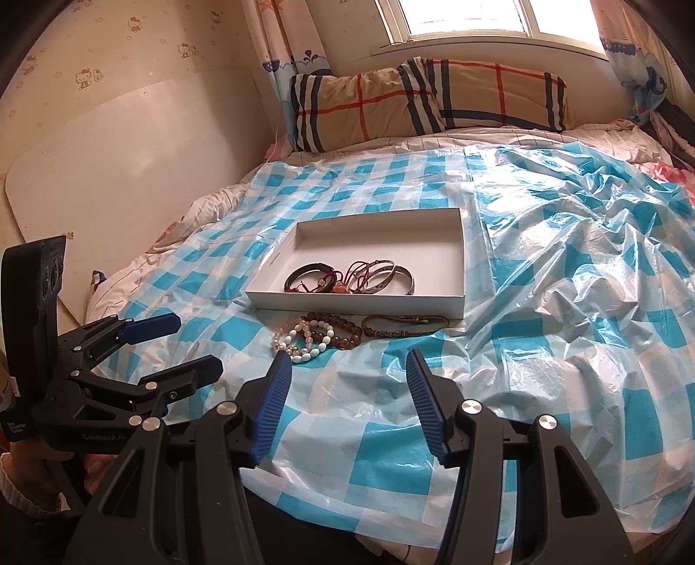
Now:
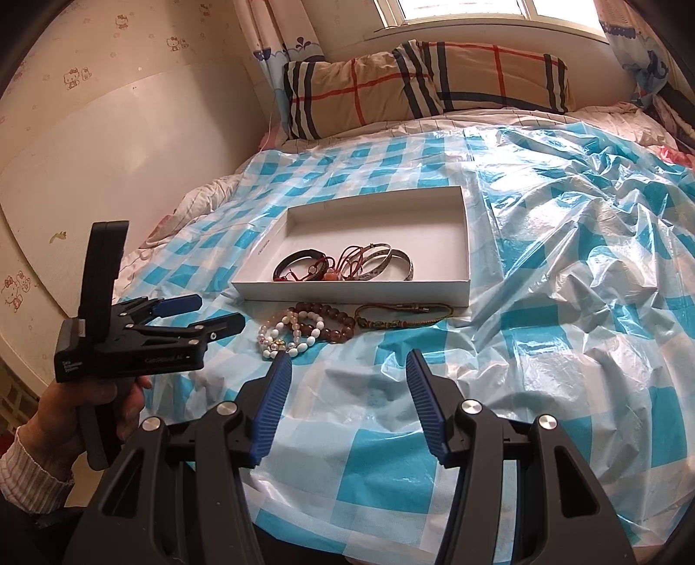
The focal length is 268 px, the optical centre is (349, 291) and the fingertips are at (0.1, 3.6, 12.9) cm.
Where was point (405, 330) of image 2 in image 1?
[407, 339]
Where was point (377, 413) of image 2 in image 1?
[383, 409]
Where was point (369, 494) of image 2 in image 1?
[377, 478]
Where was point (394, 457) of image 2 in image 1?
[398, 446]
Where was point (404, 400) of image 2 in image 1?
[406, 398]
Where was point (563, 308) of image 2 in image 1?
[547, 321]
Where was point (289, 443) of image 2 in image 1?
[309, 434]
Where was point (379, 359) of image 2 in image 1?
[385, 363]
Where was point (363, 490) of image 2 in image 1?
[372, 474]
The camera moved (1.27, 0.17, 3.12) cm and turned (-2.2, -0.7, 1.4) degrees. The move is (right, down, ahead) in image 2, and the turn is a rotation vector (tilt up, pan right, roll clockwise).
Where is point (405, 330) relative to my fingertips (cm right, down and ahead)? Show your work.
Match in image 1: (407, 339)
Lens distortion: small
Corrected for the turn = (407, 339) rotated by (2.2, 0.7, -1.4) degrees = (411, 327)
Disparity in x = 411 − 405 = 6 px, too small to triangulate
Estimated depth ≈ 22.0 cm
Right of the camera ≈ 4.8 cm
Down from the camera ≈ 3.3 cm
From the fingertips = (right, down, depth) − fingertips = (4.8, 3.3, 22.0) − (0.1, 3.6, 12.9) = (4.7, -0.3, 9.1) cm
Between the fingers? no
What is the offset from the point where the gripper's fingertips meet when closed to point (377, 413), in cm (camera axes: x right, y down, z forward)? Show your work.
Match in image 1: (383, 409)
Lens distortion: small
Corrected for the turn = (383, 409) rotated by (2.2, 0.7, -1.4) degrees = (388, 396)
Disparity in y = 396 − 413 = -17 px
Pixels from centre = 396 − 291 = 105 px
Depth = (focal length × move down − pixels from centre × move ahead) / disparity = (268 × 0.17 − 105 × 3.12) / (-17) = (45.56 − 327.6) / (-17) = -282.04 / (-17) = 16.6 cm
Right of the camera ≈ 1.9 cm
Down from the camera ≈ 8.2 cm
From the fingertips = (right, down, depth) − fingertips = (1.9, 8.2, 16.6) − (0.1, 3.6, 12.9) = (1.8, 4.6, 3.7) cm
Between the fingers? no
